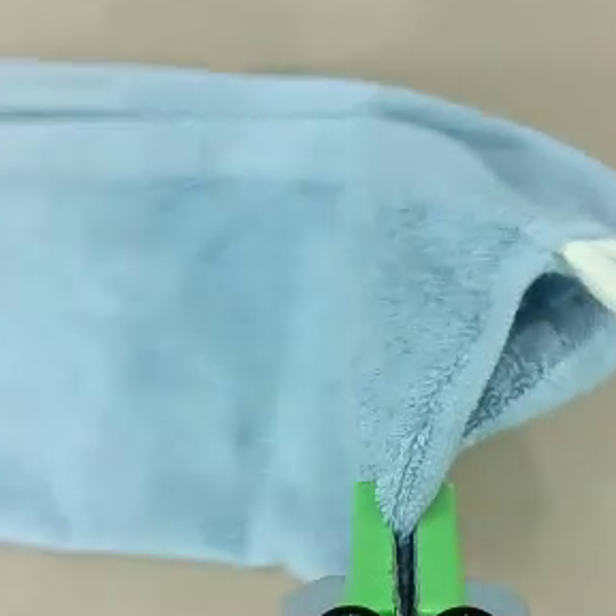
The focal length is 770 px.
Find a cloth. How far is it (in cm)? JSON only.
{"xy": [148, 354], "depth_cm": 27.8}
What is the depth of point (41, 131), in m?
0.260
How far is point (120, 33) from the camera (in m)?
0.260
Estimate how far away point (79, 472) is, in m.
0.282
